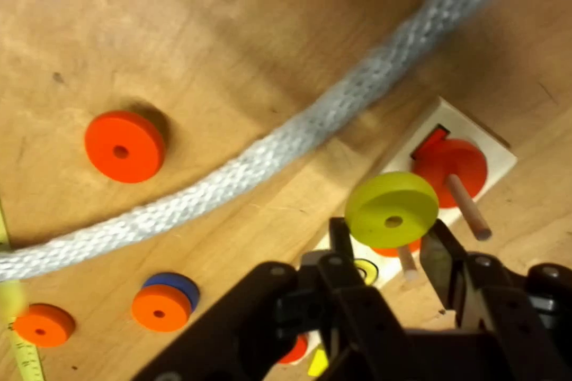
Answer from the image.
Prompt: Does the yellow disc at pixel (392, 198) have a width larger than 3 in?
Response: no

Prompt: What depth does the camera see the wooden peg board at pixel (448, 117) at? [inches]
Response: 7.5 in

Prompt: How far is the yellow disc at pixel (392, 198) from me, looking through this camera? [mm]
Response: 148 mm

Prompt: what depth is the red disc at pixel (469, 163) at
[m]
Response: 0.191 m

